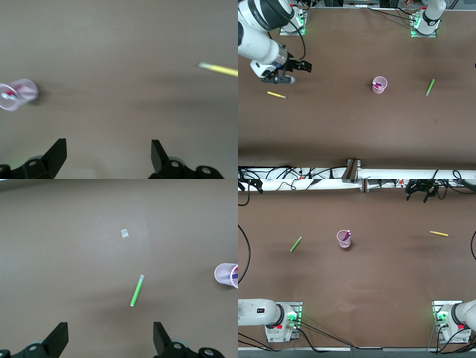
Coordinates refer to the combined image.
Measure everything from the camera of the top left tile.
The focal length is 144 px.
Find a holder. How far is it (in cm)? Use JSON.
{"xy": [18, 94], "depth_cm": 47.4}
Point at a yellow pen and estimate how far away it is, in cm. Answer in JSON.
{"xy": [219, 69], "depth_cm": 44.6}
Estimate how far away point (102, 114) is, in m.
0.55
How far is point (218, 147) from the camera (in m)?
0.52
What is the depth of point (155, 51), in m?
0.46
